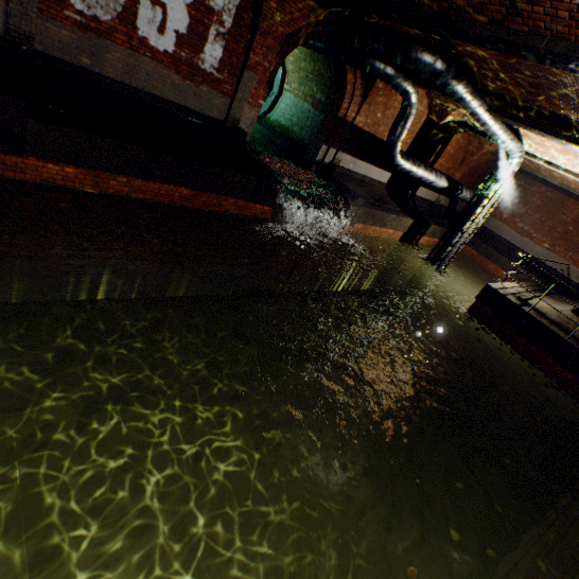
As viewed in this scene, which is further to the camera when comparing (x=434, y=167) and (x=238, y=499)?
(x=434, y=167)

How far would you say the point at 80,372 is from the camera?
26.5 ft

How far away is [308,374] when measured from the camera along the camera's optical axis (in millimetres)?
12056

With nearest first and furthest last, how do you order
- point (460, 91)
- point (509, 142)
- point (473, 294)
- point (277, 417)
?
point (460, 91), point (277, 417), point (509, 142), point (473, 294)

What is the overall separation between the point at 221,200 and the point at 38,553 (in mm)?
7728

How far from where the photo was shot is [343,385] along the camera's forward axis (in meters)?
12.5

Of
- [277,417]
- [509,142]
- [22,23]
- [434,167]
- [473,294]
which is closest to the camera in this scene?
[22,23]

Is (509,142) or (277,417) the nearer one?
(277,417)

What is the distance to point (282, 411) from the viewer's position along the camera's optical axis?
1030 centimetres

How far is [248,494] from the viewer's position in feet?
26.2

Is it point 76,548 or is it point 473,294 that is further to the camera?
point 473,294

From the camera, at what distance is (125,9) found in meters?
7.14

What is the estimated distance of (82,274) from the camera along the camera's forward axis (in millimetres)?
8306

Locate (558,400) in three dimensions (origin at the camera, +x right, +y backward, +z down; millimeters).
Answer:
(8298, -10556, 3387)

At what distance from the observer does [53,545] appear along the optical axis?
5796 millimetres

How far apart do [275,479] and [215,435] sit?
70.6 inches

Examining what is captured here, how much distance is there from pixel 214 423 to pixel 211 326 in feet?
10.1

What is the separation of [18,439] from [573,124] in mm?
13461

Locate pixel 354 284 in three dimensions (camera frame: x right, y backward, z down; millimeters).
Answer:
(3229, -16734, -282)

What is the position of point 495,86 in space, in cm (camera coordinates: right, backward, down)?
(517, -818, -510)

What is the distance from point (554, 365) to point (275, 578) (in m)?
9.83

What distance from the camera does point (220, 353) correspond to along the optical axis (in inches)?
417

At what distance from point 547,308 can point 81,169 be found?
47.8 ft
